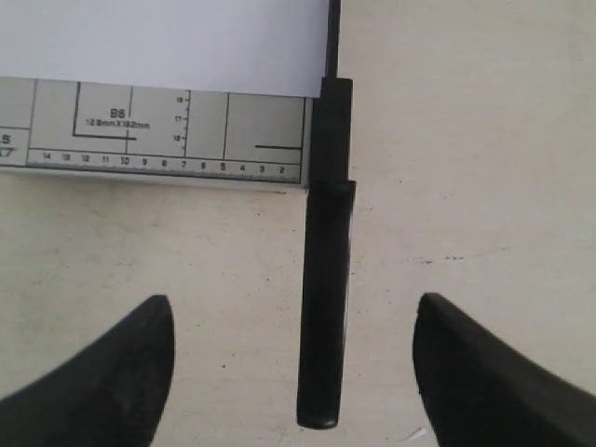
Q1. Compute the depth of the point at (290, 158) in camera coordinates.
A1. 23.8 centimetres

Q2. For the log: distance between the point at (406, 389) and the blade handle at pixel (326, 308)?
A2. 11.7 centimetres

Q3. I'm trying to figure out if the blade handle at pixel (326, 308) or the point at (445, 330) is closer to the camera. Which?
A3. The point at (445, 330)

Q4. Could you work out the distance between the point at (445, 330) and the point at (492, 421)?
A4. 2.2 centimetres

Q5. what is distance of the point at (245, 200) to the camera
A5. 27.4 centimetres

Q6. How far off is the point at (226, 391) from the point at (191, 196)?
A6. 11.5 centimetres

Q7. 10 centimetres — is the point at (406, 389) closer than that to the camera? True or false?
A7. False

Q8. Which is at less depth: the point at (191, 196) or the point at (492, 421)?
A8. The point at (492, 421)

